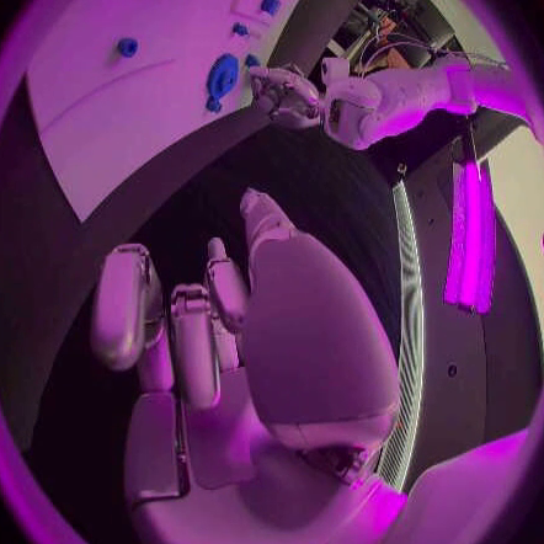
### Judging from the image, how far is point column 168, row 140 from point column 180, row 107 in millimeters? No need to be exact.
approximately 45 millimetres

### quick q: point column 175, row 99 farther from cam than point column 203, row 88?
no

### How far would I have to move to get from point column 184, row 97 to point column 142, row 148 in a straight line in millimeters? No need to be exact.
approximately 78 millimetres

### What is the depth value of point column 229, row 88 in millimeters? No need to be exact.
approximately 193 millimetres

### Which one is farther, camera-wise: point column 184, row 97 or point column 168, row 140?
point column 168, row 140

